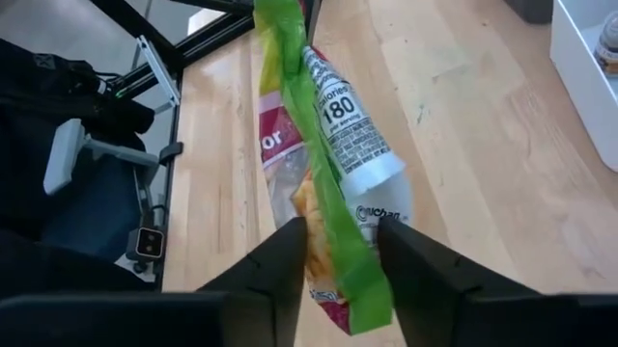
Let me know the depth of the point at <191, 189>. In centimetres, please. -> 54.4 cm
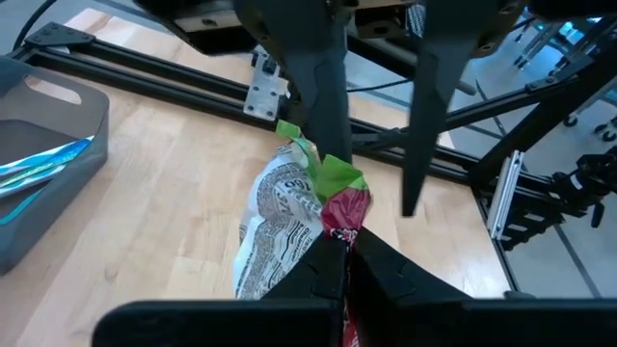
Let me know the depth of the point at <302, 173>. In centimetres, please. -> 12.7 cm
